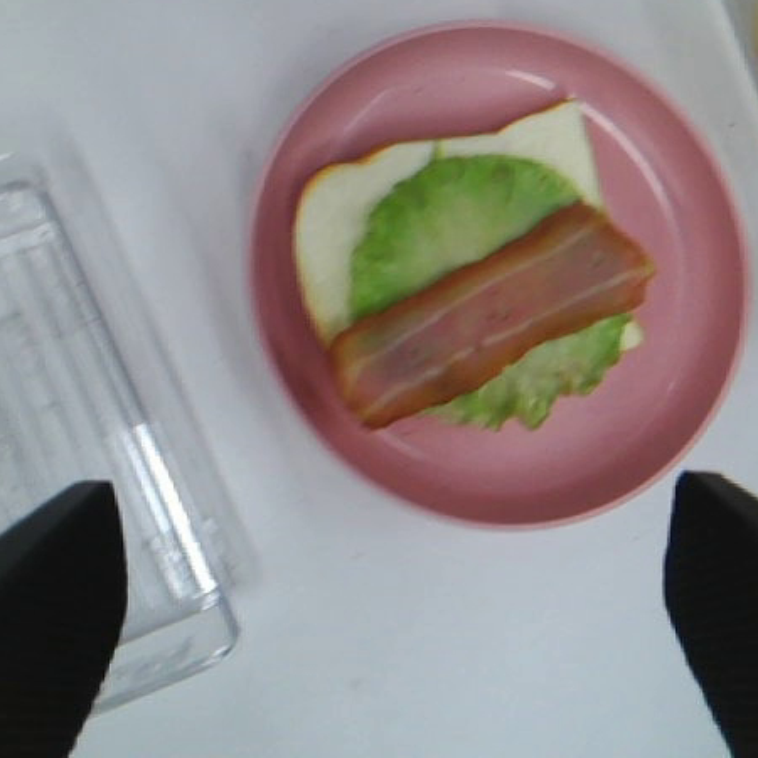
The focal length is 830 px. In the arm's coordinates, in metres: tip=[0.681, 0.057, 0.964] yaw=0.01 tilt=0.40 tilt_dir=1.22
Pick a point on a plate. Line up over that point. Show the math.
Plate: pixel (467, 76)
Spot straight below the gripper: (305, 398)
Error right in the picture ≈ 0.066 m
Error up in the picture ≈ 0.136 m
Picture right, in the arm's axes = (cos(yaw), sin(yaw)) = (cos(0.01), sin(0.01)) = (1.000, 0.010)
Picture up, in the arm's axes = (-sin(yaw), cos(yaw)) = (-0.010, 1.000)
Move = error right × picture right + error up × picture up = 0.066 × (1.000, 0.010) + 0.136 × (-0.010, 1.000) = (0.065, 0.137) m
Target = tip + move = (0.681, 0.057) + (0.065, 0.137) = (0.746, 0.194) m
Length of the move = √(0.065² + 0.137²) = 0.152 m
Already lined up (within 0.02 m)? 0.152 ≥ 0.02, so no
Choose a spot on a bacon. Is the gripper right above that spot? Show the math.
Bacon: pixel (575, 270)
Spot straight below the gripper: (305, 398)
Error right in the picture ≈ 0.106 m
Error up in the picture ≈ 0.054 m
Picture right, in the arm's axes = (cos(yaw), sin(yaw)) = (cos(0.01), sin(0.01)) = (1.000, 0.010)
Picture up, in the arm's axes = (-sin(yaw), cos(yaw)) = (-0.010, 1.000)
Move = error right × picture right + error up × picture up = 0.106 × (1.000, 0.010) + 0.054 × (-0.010, 1.000) = (0.105, 0.055) m
Target = tip + move = (0.681, 0.057) + (0.105, 0.055) = (0.786, 0.112) m
Length of the move = √(0.105² + 0.055²) = 0.119 m
Lined up (within 0.02 m)? 0.119 ≥ 0.02, so no
